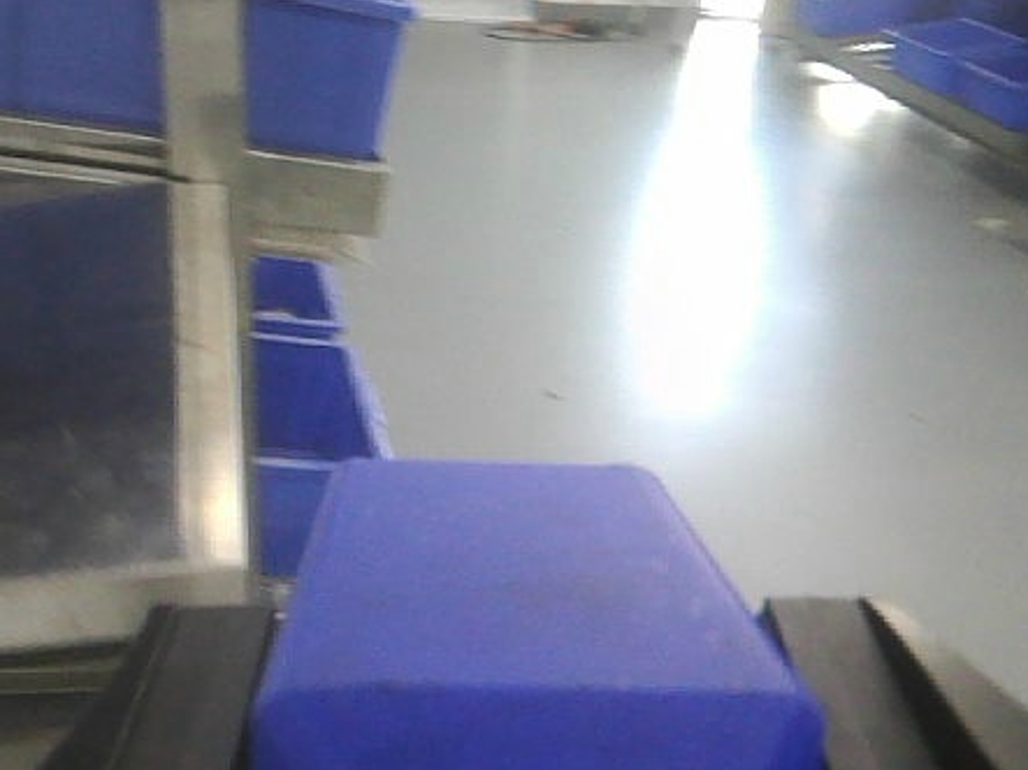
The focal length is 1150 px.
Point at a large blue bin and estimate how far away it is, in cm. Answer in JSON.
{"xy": [532, 724], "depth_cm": 8.0}
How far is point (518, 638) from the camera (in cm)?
8.8
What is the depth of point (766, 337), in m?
3.093
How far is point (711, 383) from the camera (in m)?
2.813
